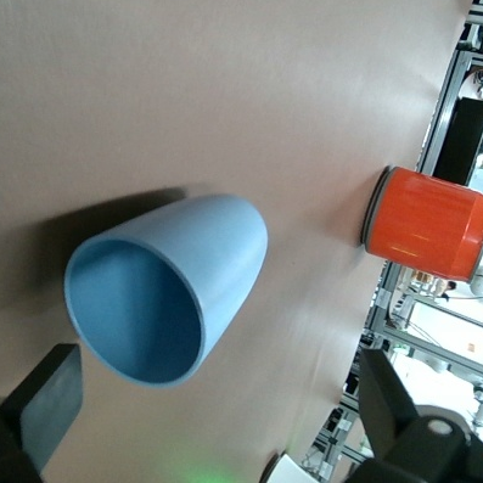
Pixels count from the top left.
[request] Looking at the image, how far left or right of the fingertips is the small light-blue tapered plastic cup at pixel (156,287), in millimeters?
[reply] Left: 43 millimeters
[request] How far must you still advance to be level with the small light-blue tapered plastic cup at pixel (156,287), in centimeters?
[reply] 10.3 centimeters
